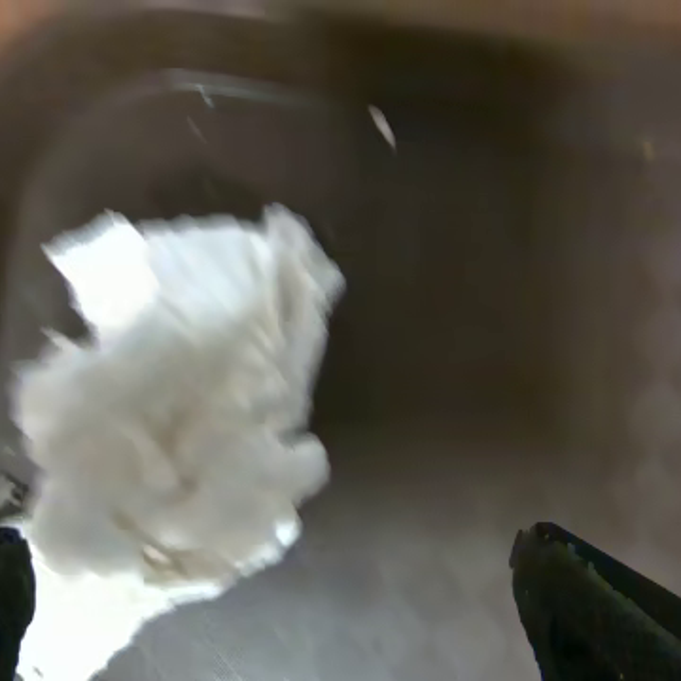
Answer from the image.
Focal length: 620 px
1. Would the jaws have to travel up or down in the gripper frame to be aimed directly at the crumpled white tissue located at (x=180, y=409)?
up
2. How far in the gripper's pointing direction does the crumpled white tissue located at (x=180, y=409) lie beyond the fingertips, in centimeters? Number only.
1.0
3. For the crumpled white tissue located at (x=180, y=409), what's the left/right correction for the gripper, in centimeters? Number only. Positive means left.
1.3
